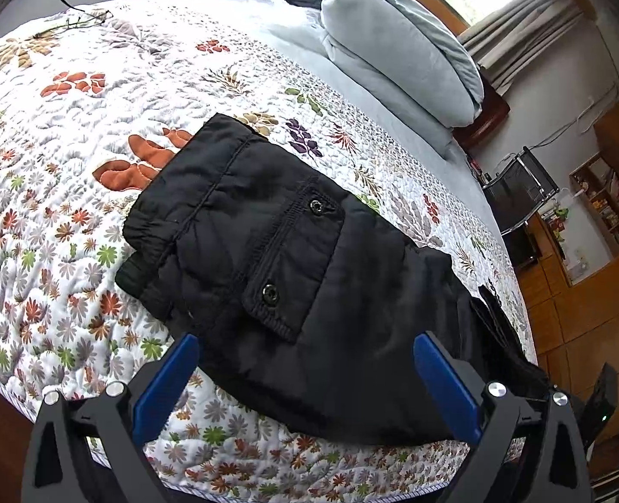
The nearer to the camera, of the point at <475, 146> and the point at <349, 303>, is the point at <349, 303>.
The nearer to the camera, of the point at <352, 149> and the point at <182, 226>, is the point at <182, 226>.
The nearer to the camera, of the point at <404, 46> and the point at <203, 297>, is the point at <203, 297>.
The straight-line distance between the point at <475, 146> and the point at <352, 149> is 209.1cm.
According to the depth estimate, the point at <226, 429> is 12.7cm from the camera.
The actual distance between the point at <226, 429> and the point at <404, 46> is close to 103.5cm.
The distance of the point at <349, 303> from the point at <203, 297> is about 10.2cm.
